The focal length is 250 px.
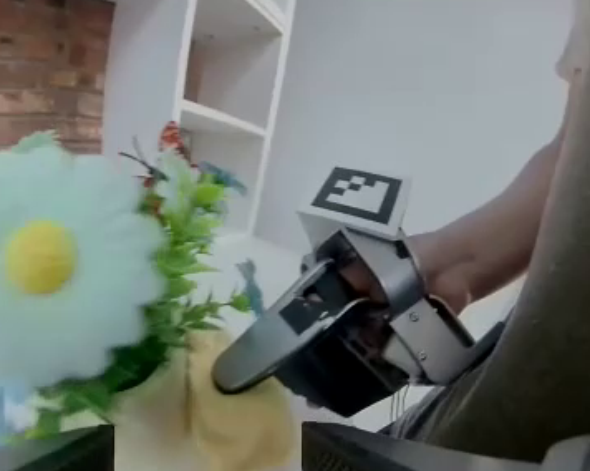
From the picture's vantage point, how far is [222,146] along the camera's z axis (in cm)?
64.7

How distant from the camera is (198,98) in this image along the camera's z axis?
2.143 ft

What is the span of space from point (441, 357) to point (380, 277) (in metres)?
0.06

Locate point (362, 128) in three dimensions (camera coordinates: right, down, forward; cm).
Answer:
(22.1, -34.2, 84.3)

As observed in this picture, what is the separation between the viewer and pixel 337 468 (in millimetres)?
56

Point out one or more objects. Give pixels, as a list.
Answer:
- cloth (236, 418)
- white flower pot (154, 410)

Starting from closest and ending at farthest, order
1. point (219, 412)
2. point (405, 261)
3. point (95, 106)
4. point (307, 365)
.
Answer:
point (219, 412) → point (405, 261) → point (307, 365) → point (95, 106)

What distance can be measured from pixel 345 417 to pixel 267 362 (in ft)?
0.28

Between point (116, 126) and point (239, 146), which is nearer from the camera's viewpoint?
point (116, 126)

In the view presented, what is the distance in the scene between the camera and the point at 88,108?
448 millimetres

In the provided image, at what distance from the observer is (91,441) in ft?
0.13

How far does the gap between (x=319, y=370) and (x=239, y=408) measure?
0.228 ft

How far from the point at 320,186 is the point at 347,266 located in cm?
6.2

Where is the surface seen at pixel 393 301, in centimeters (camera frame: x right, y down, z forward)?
(5.5, 3.3, 13.8)

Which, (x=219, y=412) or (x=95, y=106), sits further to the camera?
(x=95, y=106)

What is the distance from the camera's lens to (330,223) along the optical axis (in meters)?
0.17

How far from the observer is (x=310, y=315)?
0.463 feet

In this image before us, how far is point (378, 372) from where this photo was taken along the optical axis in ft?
0.55
